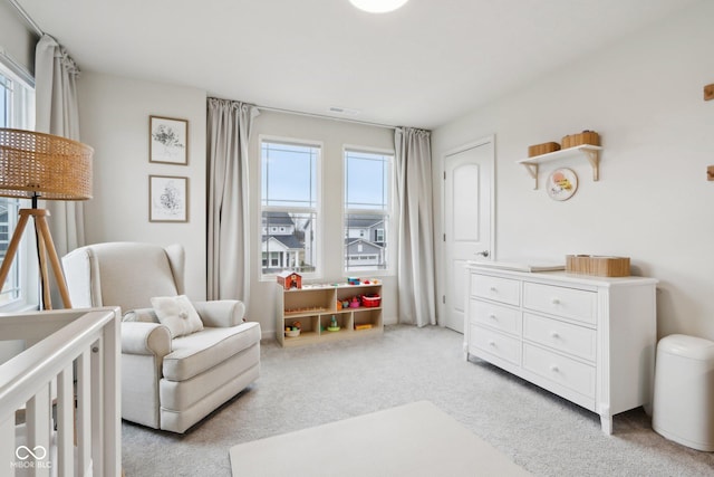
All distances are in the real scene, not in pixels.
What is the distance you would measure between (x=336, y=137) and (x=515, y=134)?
1.92 m

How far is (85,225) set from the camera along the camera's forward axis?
2.85 m

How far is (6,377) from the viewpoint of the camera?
0.50m

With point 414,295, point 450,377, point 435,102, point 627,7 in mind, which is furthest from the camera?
point 414,295

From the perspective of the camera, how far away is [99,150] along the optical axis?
9.50ft

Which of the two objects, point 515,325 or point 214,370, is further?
point 515,325

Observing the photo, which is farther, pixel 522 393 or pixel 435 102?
pixel 435 102

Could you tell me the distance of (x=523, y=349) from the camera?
2486 mm

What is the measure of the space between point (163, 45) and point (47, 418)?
262 cm

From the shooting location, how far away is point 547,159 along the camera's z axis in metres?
2.87

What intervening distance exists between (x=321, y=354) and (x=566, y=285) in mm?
2112

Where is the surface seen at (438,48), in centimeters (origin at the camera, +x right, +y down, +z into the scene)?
(59, -137, 249)

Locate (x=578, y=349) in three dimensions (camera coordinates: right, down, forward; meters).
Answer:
(1.36, 0.68, 2.11)

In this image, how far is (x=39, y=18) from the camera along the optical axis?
7.17 ft

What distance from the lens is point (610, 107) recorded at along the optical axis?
2441mm

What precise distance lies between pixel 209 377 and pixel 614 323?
7.74 ft

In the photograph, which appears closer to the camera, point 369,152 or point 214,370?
point 214,370

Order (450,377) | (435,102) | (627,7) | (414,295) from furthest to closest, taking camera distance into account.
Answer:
1. (414,295)
2. (435,102)
3. (450,377)
4. (627,7)

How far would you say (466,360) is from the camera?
3.04 meters

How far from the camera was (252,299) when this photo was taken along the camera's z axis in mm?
3645

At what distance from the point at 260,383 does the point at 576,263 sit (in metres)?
2.41

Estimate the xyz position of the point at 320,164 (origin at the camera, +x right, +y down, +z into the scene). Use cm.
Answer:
(-42, -85, 396)

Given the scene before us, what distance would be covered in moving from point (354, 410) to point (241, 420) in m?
0.68
